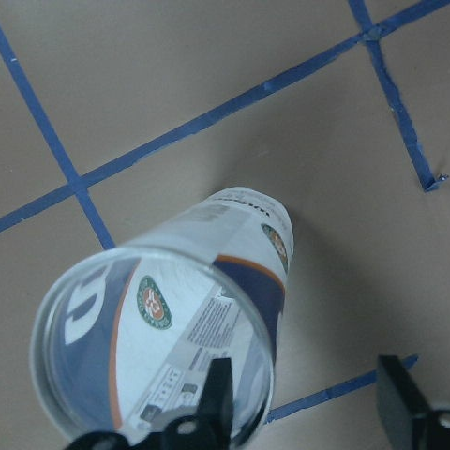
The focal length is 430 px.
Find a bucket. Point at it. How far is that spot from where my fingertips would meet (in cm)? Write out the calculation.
Where the fingertips would meet: pixel (303, 382), depth ≈ 16.0 cm
Bucket: pixel (149, 318), depth ≈ 21.8 cm
Forward = object depth − fingertip depth = 21.8 − 16.0 = 5.8 cm
Right of the fingertips ≈ -7.3 cm
Down from the fingertips ≈ -1.1 cm
Total distance = √(forward² + right² + down²) = √(5.8² + (-7.3)² + (-1.1)²) = 9.4 cm
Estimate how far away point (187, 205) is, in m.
0.34
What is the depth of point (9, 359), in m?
0.37
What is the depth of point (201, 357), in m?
0.21
